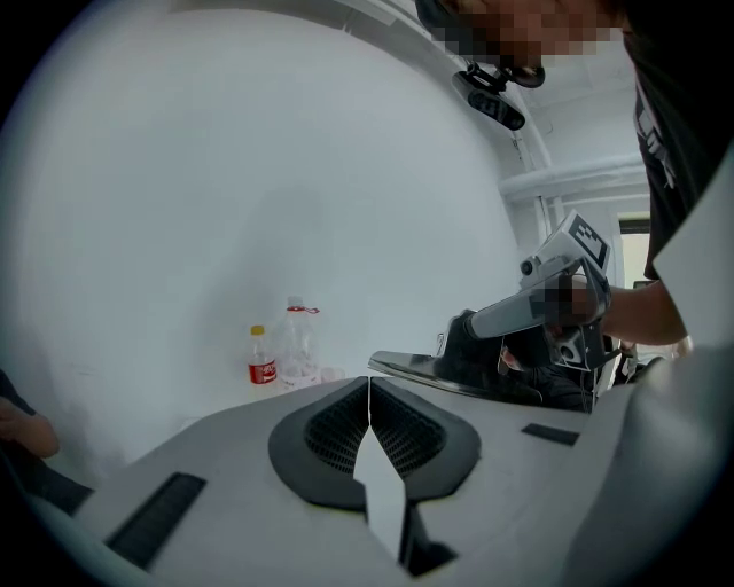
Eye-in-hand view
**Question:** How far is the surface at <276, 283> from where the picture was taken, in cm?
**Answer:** 35.0

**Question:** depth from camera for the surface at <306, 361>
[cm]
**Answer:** 37.8

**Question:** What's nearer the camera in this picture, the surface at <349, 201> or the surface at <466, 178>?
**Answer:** surface at <349, 201>

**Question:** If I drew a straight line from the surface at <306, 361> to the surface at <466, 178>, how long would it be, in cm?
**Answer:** 77.0

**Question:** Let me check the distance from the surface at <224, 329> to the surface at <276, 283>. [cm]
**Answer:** 15.9

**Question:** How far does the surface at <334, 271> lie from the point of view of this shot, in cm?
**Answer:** 40.5

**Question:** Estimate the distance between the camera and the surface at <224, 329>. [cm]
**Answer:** 31.0

